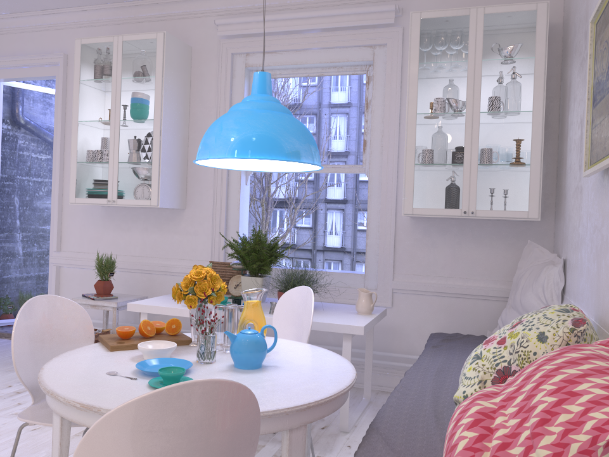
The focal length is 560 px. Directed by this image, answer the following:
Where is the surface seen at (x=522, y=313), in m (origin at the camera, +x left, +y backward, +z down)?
(-1.28, -3.32, 0.50)

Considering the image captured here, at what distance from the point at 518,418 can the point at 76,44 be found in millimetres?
4273

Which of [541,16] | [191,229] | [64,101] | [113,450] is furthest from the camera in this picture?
[64,101]

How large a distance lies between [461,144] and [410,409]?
191 centimetres

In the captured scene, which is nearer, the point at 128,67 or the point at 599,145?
the point at 599,145

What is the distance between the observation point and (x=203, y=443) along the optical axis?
1181 mm

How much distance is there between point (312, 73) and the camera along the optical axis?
171 inches

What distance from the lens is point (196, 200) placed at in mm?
4510

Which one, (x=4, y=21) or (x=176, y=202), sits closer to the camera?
(x=176, y=202)

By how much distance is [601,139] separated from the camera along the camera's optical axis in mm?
1927

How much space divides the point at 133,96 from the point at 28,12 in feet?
5.35

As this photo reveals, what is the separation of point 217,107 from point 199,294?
250 centimetres

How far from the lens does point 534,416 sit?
1258 millimetres

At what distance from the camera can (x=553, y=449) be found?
1172mm

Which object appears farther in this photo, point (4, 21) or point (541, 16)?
point (4, 21)

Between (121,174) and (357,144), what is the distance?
180cm

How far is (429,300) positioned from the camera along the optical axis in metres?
3.95

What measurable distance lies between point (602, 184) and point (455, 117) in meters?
1.42

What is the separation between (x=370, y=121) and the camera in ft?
13.8

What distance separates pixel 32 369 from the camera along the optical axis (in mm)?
2155

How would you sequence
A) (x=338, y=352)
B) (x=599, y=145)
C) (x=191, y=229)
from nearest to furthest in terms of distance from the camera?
1. (x=599, y=145)
2. (x=338, y=352)
3. (x=191, y=229)

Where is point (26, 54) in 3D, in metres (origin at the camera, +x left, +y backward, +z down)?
(2.50, -5.04, -1.57)

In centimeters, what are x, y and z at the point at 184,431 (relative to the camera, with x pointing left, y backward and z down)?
(25, -115, 42)
